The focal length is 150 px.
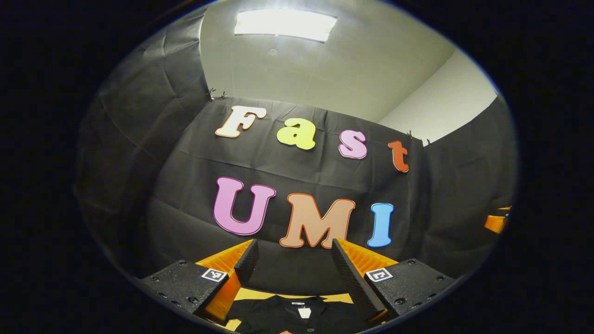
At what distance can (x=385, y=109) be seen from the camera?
139.4 centimetres

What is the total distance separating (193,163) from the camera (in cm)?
65.5

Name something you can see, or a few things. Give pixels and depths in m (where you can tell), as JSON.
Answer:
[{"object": "black cloth wall", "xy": [297, 176], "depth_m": 0.665}, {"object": "bench", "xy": [260, 295]}, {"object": "black garment", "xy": [287, 316]}, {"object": "ceiling light", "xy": [284, 23]}]

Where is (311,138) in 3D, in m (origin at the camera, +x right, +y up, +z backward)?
(0.074, 0.180, -0.759)

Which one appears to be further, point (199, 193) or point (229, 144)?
point (229, 144)

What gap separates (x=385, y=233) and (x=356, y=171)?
15.34 inches

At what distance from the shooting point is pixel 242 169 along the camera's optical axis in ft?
2.23

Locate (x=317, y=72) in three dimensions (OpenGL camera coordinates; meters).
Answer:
(0.210, 1.120, -1.204)

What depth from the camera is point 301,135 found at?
0.77 metres

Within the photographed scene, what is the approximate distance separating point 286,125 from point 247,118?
264 mm

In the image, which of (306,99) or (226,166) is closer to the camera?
(226,166)

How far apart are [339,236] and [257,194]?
1.391 ft

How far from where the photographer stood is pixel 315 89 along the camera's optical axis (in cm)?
141.2

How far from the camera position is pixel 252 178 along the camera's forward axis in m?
0.66

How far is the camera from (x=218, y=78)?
133.7cm

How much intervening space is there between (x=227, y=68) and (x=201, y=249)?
1.94 m

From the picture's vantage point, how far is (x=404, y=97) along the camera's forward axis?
3.725 feet
